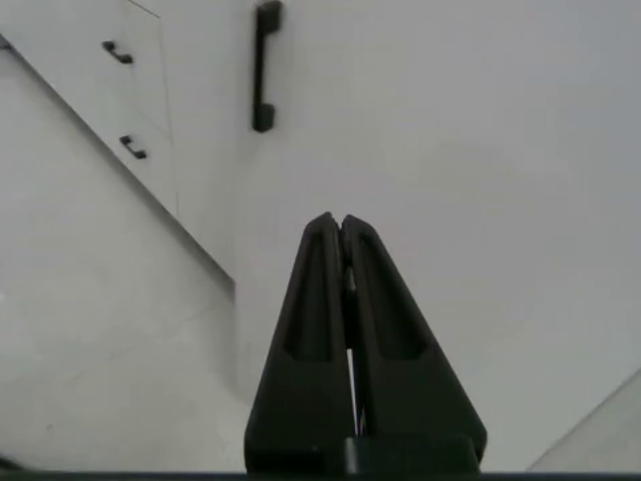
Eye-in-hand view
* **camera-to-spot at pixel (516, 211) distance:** 37.5 centimeters.
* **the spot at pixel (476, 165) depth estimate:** 38.8 centimeters.
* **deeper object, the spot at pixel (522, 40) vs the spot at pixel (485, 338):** The spot at pixel (485, 338).
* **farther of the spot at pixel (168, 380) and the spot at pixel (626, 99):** The spot at pixel (168, 380).
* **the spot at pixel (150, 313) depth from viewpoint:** 91.0 centimeters.
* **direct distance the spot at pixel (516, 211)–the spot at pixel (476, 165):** 5.3 centimeters.
